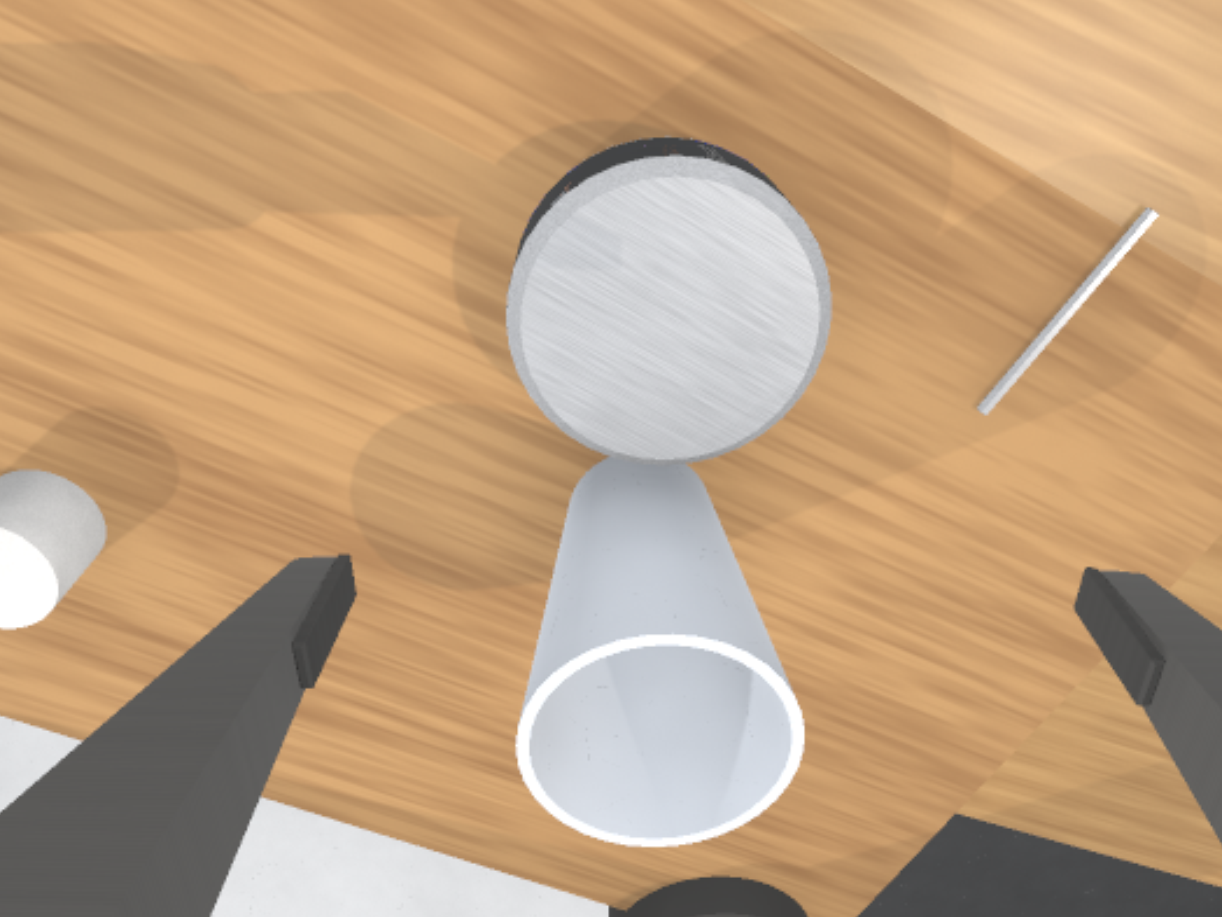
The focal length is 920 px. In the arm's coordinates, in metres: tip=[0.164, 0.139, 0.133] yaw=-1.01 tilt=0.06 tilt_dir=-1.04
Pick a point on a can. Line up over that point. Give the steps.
Can: at (668, 302)
Going straight down, the gripper lands at: (658, 305)
Error right in the image ≈ 0.002 m
Error up in the image ≈ 0.000 m
Image right, in the arm's axes = (cos(yaw), sin(yaw)) = (cos(-1.01), sin(-1.01)) = (0.532, -0.847)
Image up, in the arm's axes = (-sin(yaw), cos(yaw)) = (0.847, 0.532)
Move = error right · image right + error up · image up = 0.002 · (0.532, -0.847) + 0.000 · (0.847, 0.532) = (0.001, -0.002) m
New position = tip + move = (0.164, 0.139) + (0.001, -0.002) = (0.165, 0.137) m
Length of the move = √(0.001² + (-0.002)²) = 0.002 m
Already lined up (within 0.02 m)? 0.002 < 0.02, so yes
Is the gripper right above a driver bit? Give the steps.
Driver bit: at (1069, 309)
Going straight down, the gripper lands at: (658, 305)
Error right in the image ≈ 0.124 m
Error up in the image ≈ -0.014 m
Image right, in the arm's axes = (cos(yaw), sin(yaw)) = (cos(-1.01), sin(-1.01)) = (0.532, -0.847)
Image up, in the arm's axes = (-sin(yaw), cos(yaw)) = (0.847, 0.532)
Move = error right · image right + error up · image up = 0.124 · (0.532, -0.847) + (-0.014) · (0.847, 0.532) = (0.054, -0.112) m
New position = tip + move = (0.164, 0.139) + (0.054, -0.112) = (0.218, 0.027) m
Length of the move = √(0.054² + (-0.112)²) = 0.124 m
Lined up (within 0.02 m)? 0.124 ≥ 0.02, so no
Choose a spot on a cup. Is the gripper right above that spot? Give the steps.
Cup: at (654, 708)
Going straight down, the gripper lands at: (658, 305)
Error right in the image ≈ -0.001 m
Error up in the image ≈ -0.110 m
Image right, in the arm's axes = (cos(yaw), sin(yaw)) = (cos(-1.01), sin(-1.01)) = (0.532, -0.847)
Image up, in the arm's axes = (-sin(yaw), cos(yaw)) = (0.847, 0.532)
Move = error right · image right + error up · image up = -0.001 · (0.532, -0.847) + (-0.110) · (0.847, 0.532) = (-0.094, -0.058) m
New position = tip + move = (0.164, 0.139) + (-0.094, -0.058) = (0.070, 0.081) m
Length of the move = √((-0.094)² + (-0.058)²) = 0.110 m
Lined up (within 0.02 m)? 0.110 ≥ 0.02, so no
